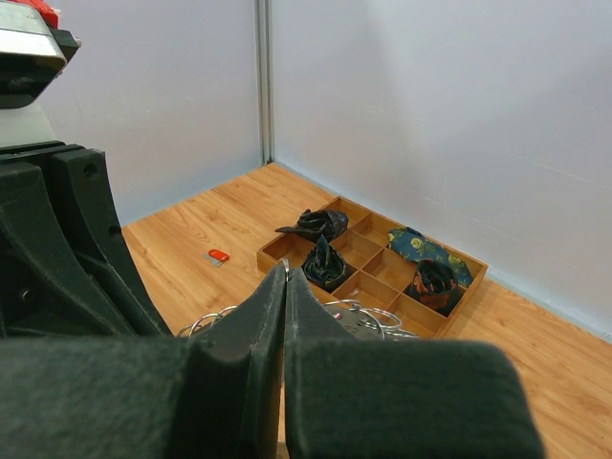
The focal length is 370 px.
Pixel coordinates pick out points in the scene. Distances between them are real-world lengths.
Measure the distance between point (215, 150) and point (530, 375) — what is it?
2.748ft

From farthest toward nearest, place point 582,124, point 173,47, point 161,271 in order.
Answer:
1. point 173,47
2. point 161,271
3. point 582,124

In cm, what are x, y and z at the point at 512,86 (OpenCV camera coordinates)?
(33.5, -22.5, 59.0)

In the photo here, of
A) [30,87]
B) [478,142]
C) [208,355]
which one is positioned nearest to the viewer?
[208,355]

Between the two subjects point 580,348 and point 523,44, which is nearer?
point 523,44

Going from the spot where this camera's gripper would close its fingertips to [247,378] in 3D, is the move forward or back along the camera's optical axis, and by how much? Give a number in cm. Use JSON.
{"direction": "back", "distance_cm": 10.2}

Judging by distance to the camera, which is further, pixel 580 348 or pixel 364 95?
pixel 364 95

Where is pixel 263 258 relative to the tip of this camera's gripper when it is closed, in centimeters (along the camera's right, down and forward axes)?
(-6.8, 4.0, 55.4)

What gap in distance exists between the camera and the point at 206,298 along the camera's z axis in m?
0.668

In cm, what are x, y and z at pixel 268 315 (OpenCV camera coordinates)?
(-0.9, 2.2, 9.4)

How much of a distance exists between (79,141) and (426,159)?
0.699 m

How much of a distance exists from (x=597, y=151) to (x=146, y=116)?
0.836 m

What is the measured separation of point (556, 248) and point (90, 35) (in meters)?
0.918

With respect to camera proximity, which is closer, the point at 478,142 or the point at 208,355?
the point at 208,355

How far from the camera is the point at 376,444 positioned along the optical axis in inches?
1.12

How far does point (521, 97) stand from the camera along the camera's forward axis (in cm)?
58.6

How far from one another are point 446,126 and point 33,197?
27.01 inches

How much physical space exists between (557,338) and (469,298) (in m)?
0.146

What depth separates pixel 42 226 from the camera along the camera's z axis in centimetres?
15.6

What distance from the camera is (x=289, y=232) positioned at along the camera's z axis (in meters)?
0.737

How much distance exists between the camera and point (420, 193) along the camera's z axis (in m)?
0.795

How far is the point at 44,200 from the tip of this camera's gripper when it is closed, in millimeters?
109

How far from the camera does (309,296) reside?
0.358 ft

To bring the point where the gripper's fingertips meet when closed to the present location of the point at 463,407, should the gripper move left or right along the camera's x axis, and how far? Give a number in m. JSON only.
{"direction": "right", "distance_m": 0.019}

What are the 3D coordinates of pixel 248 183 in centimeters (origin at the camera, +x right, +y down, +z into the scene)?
(-14.5, -11.7, 98.6)

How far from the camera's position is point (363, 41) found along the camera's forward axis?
2.443 ft

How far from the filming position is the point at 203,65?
0.856 meters
